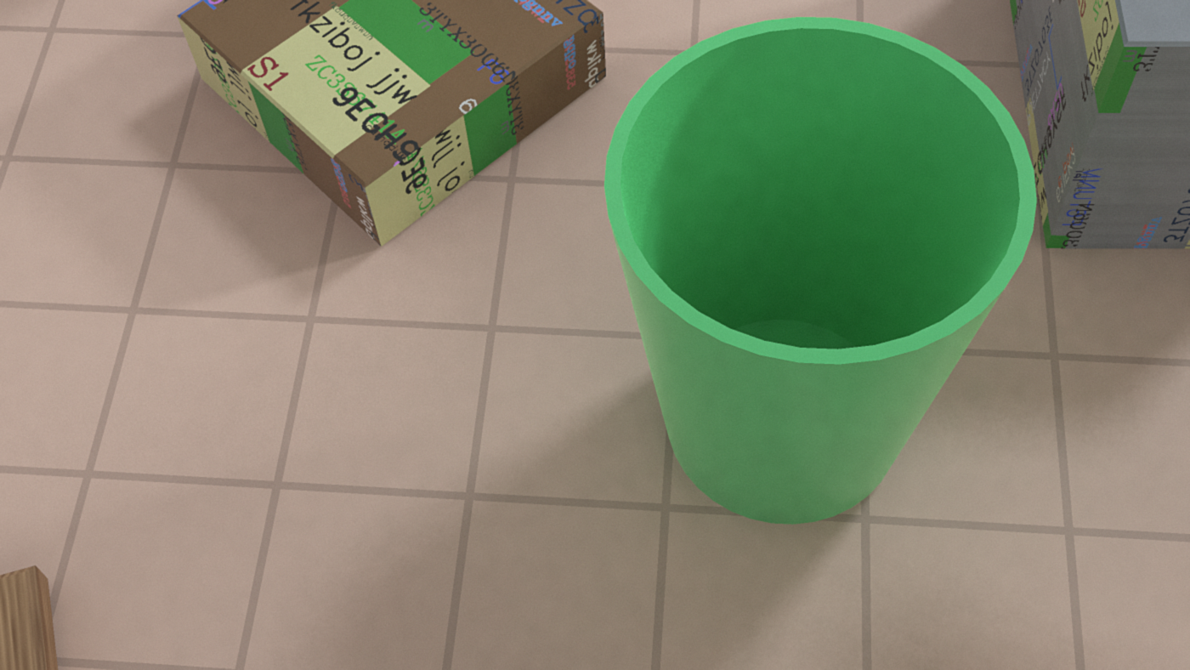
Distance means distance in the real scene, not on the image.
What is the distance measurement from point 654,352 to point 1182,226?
15.4cm

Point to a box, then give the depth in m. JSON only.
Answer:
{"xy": [395, 88], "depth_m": 0.386}

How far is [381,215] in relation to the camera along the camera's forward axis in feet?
1.261

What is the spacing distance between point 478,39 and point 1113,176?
6.32 inches

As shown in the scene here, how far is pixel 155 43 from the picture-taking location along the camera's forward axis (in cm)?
43.3

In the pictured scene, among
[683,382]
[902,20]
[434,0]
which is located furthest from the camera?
[902,20]

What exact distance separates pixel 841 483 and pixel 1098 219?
104 mm

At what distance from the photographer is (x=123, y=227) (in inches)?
15.78

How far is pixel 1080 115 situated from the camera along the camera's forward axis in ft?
1.161

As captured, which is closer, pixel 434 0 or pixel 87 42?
pixel 434 0

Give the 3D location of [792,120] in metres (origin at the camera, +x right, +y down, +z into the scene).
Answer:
(0.042, -0.045, 0.322)

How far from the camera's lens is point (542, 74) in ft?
1.300

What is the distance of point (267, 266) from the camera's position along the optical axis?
1.288ft

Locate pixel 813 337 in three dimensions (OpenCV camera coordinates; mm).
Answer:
(53, 1, 371)

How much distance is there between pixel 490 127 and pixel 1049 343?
150mm

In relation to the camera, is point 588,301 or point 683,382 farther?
point 588,301

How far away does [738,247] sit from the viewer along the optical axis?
0.350 metres

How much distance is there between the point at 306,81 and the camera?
38.9 cm
